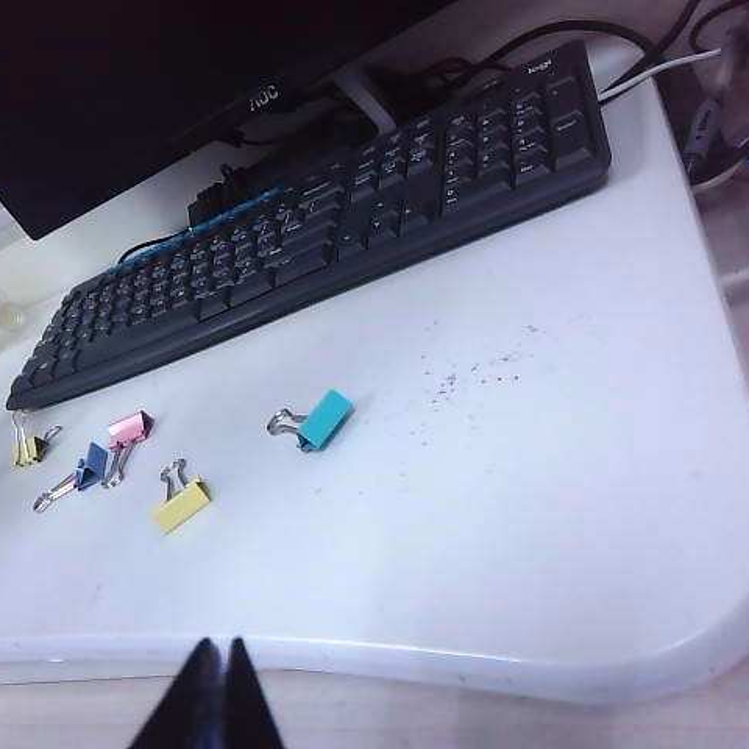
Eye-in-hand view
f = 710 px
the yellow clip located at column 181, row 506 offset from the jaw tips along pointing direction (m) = 0.176
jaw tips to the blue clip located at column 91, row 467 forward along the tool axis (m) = 0.244
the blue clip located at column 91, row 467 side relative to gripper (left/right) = left
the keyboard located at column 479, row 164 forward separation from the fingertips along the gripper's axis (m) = 0.316
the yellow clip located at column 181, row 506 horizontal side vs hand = left
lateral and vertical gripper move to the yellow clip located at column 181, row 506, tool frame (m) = left by 0.045, then down by 0.136
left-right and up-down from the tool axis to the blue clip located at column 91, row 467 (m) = left by 0.108, then down by 0.169
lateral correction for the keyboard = right
